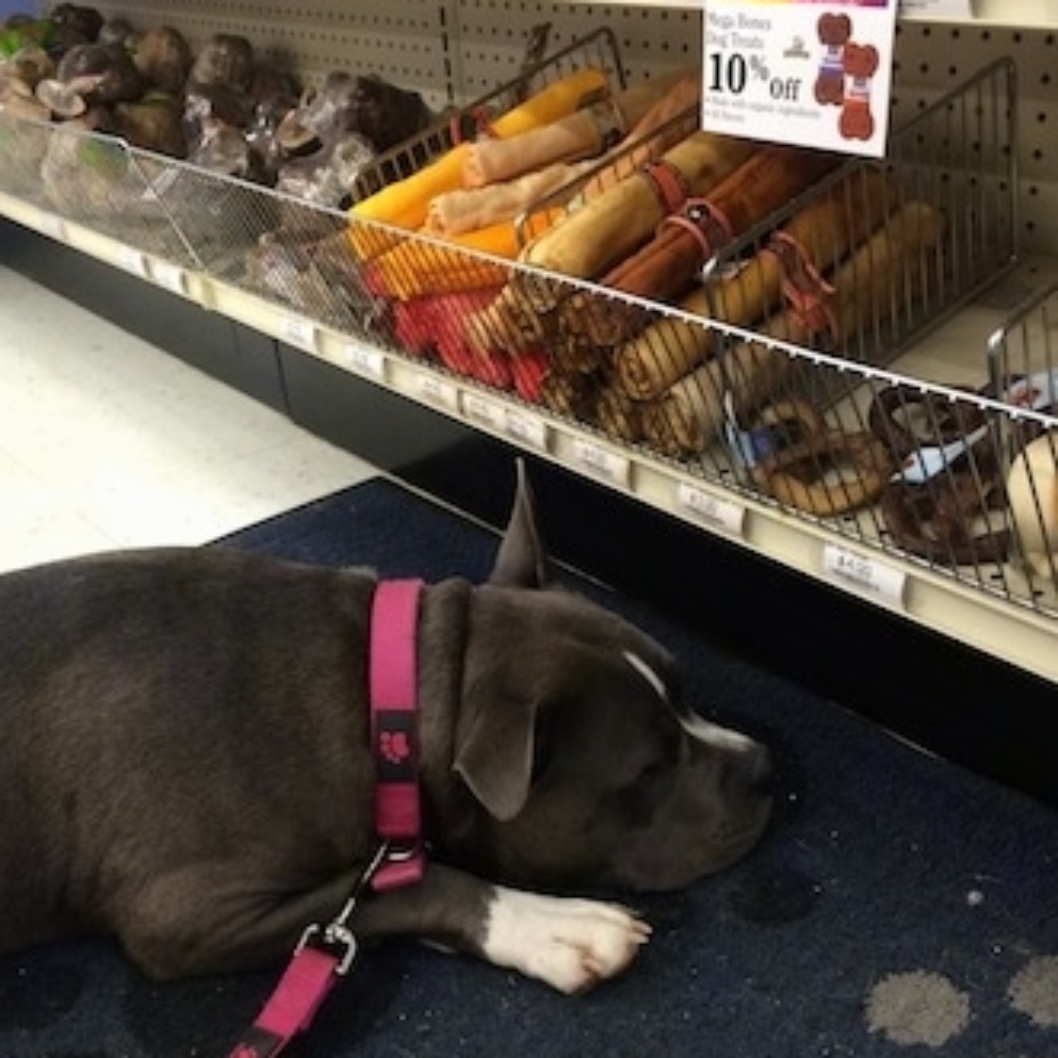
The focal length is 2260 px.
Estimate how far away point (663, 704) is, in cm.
160.3
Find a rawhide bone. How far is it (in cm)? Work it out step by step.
Location: (775, 362)
Opposite edges: (656, 445), (938, 218)
Apparent size = √((938 − 656)² + (445 − 218)²) = 362 px
Physical size ≈ 27.0 cm
Distance from the camera = focal length × physical size ÷ apparent size = 2260 × 27.0 ÷ 362 = 168.6 cm
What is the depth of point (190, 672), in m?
1.61
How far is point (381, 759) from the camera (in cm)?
158.3
